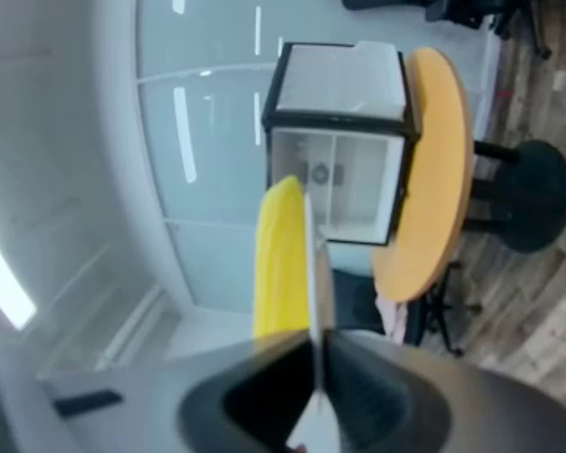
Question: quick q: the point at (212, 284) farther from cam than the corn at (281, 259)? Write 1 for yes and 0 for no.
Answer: 1

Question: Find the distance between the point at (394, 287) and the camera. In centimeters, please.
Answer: Around 69.2 centimeters.

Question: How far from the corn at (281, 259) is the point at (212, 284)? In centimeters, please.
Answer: About 217.5 centimeters.

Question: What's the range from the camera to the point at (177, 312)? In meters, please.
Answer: Roughly 2.512 meters from the viewpoint.

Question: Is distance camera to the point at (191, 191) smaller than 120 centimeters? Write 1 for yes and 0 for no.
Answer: 0

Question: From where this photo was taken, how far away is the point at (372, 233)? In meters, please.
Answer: 0.783 meters.

